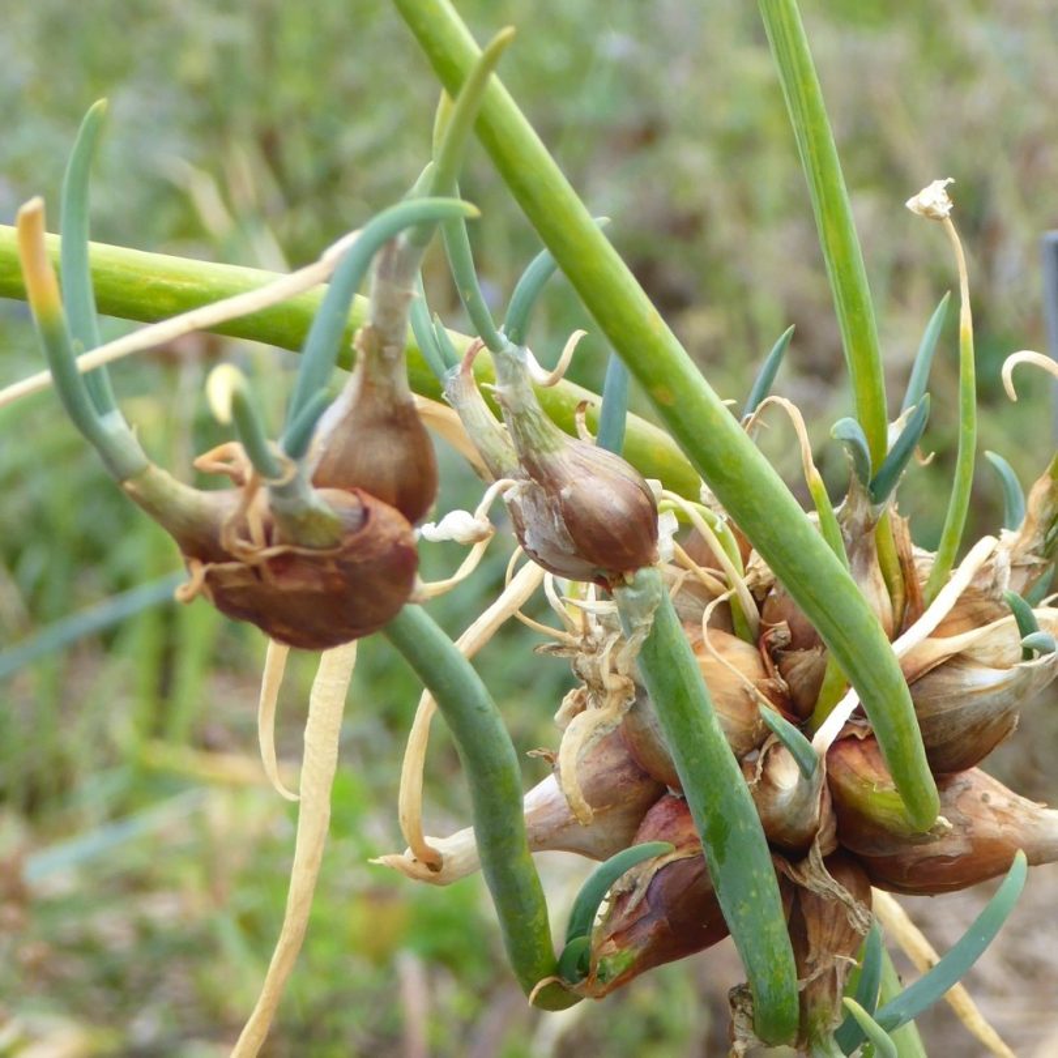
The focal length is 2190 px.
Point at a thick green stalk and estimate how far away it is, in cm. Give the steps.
Location: (716, 803)
Edges: (638, 572), (790, 1039)
Size in the image = √((790 - 638)² + (1039 - 572)²) = 491 px
Real size ≈ 5.2 cm
Distance from the camera = focal length × real size / size in the image = 2190 × 5.2 / 491 = 23.2 cm
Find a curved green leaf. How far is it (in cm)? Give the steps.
Location: (925, 355)
Edges: (901, 414), (948, 290)
Size in the image = √((948 - 901)² + (414 - 290)²) = 133 px
Real size ≈ 1.6 cm
Distance from the camera = focal length × real size / size in the image = 2190 × 1.6 / 133 = 26.3 cm
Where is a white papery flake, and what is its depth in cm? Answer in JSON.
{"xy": [457, 528], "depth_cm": 23.4}
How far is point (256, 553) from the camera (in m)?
0.192
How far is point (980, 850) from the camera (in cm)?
24.8
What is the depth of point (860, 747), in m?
0.246
